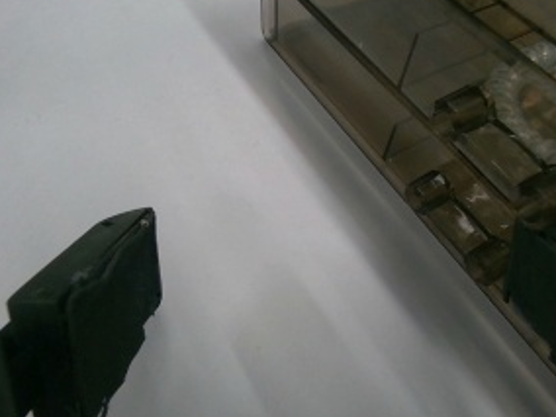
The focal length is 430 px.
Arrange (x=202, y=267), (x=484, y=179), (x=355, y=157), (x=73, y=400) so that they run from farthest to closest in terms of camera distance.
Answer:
(x=355, y=157) > (x=202, y=267) > (x=484, y=179) > (x=73, y=400)

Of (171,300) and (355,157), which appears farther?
(355,157)

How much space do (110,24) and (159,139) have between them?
0.07m

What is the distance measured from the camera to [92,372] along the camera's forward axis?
0.229 feet

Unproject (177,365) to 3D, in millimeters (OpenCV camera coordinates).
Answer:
(-28, 43, 119)

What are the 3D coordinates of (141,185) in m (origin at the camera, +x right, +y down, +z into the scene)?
(-0.047, -0.008, 0.149)

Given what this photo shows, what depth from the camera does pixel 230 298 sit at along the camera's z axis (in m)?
0.13

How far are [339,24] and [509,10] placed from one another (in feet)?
0.20

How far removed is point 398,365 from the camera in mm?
118

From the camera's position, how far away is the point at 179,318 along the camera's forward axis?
0.13 meters

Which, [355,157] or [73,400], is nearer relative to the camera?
[73,400]

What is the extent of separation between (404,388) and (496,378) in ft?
0.09

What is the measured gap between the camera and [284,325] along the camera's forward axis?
12.4 cm

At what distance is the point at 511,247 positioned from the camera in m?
0.09

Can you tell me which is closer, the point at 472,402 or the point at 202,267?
the point at 472,402

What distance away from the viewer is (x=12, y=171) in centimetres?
15.2

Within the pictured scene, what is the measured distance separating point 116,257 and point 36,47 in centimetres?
15.2

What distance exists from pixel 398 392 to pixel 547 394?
4.1 cm

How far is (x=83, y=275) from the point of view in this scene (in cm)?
7.0

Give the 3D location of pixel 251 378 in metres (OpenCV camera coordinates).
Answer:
(-0.007, 0.047, 0.117)

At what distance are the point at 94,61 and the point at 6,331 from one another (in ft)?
0.47

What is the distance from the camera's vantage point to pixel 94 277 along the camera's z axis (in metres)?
0.07

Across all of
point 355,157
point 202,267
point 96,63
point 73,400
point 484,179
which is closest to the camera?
point 73,400
